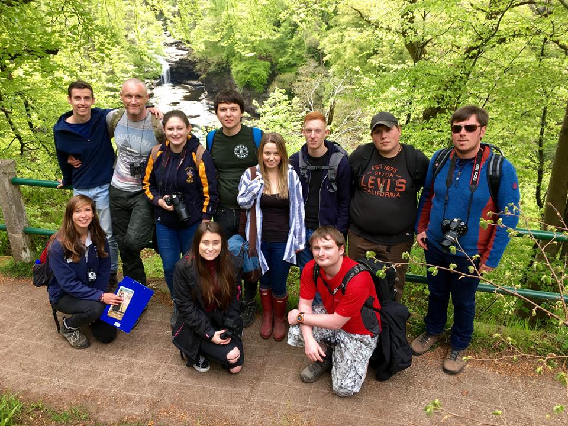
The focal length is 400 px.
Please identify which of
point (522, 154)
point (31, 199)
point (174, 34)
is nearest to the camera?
point (31, 199)

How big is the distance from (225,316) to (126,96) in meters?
2.17

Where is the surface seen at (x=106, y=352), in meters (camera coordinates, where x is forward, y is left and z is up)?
(3.56, 1.59, -1.24)

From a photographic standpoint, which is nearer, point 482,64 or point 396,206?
point 396,206

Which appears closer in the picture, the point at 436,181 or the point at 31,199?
the point at 436,181

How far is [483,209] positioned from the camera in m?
2.94

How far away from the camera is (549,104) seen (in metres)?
7.85

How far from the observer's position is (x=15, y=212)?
459 cm

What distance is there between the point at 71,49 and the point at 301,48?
24.6 metres

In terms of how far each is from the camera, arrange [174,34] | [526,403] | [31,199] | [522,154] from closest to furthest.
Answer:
[526,403], [31,199], [522,154], [174,34]

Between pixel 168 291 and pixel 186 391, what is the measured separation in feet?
4.84

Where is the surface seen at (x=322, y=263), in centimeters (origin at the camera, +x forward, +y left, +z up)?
(290, -28, -37)

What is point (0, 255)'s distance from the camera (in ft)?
17.0

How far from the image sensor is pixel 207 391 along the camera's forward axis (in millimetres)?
3172

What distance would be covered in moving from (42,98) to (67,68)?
871mm

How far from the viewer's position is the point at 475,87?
813 cm

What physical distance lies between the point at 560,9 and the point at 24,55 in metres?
9.45

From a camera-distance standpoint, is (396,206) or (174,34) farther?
(174,34)

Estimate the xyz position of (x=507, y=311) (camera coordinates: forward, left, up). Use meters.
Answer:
(6.13, -3.43, -1.51)

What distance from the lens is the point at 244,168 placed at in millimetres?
3648

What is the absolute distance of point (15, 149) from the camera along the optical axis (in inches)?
351

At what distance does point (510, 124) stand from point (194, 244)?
7922mm

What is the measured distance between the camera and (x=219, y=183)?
3664mm
